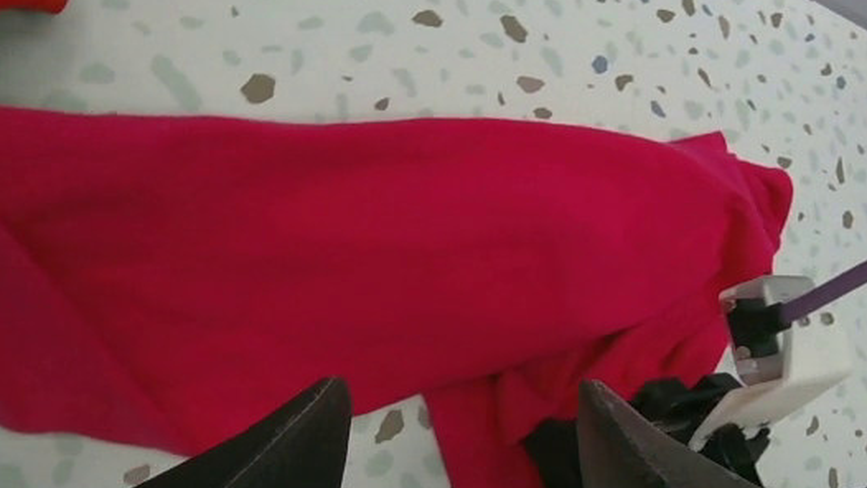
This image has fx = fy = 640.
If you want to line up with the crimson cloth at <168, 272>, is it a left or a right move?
left
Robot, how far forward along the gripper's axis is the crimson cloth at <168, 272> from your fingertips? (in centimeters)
around 12.3 cm
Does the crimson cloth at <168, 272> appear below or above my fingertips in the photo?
above
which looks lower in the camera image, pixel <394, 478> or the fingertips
pixel <394, 478>
